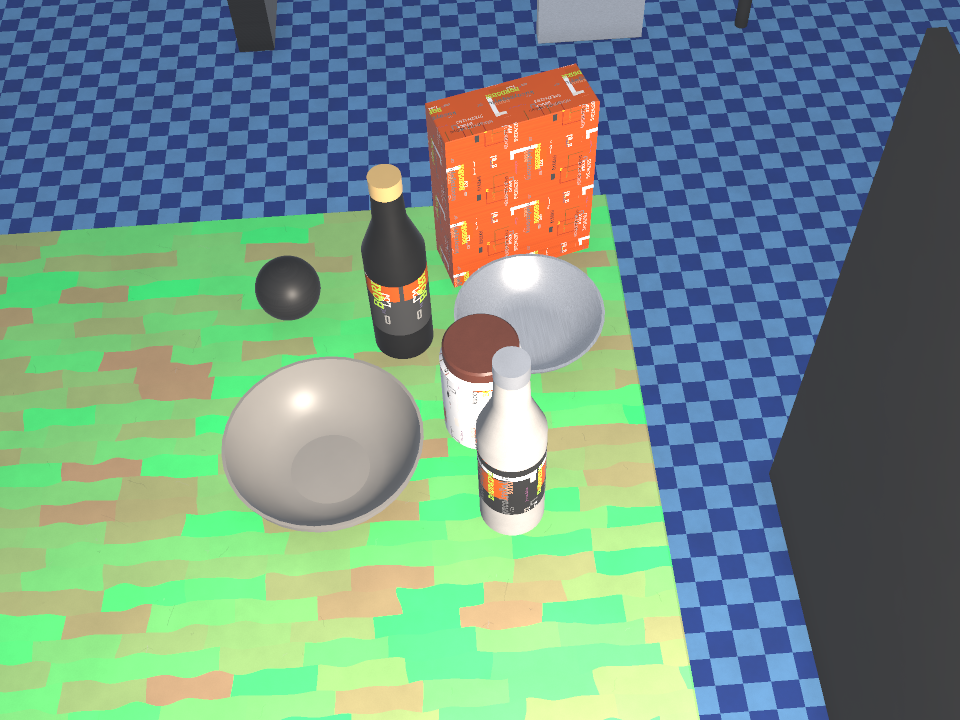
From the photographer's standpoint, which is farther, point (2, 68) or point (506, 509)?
point (2, 68)

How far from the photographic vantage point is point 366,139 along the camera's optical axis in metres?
2.347

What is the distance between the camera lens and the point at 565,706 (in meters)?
0.969

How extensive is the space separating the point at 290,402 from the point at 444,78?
4.836 ft

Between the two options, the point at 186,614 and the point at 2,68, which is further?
the point at 2,68

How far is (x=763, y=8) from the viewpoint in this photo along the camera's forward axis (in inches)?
100.60

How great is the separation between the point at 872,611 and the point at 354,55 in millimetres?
1620

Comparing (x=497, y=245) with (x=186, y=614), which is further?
(x=497, y=245)

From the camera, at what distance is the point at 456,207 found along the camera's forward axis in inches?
44.66

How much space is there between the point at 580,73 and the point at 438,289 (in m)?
0.271

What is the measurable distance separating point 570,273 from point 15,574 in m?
0.604

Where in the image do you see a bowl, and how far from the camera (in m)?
(538, 306), 1.209 m

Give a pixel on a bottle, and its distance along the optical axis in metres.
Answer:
[395, 269], 1.066 metres

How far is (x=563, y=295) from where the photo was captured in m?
1.205

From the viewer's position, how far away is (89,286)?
124.5cm

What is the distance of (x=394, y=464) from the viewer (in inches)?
42.97

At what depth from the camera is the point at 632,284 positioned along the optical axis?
2.112 meters

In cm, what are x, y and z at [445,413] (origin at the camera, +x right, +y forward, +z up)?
(-3.3, 110.1, -5.1)

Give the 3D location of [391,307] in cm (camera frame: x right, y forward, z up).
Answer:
(-8.4, 111.1, 5.0)
